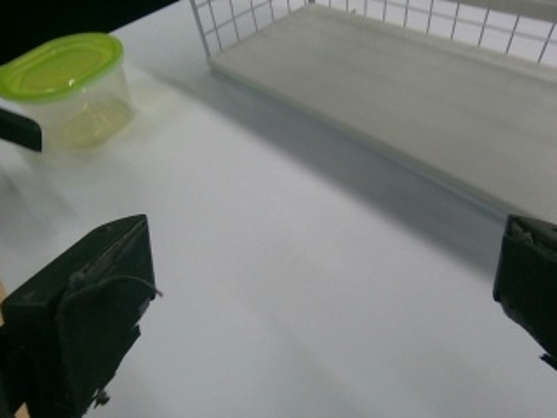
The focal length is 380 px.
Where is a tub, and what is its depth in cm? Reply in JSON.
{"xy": [72, 86], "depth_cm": 29.1}
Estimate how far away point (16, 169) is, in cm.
32.6
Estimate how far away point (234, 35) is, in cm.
43.1
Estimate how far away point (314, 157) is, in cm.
28.7
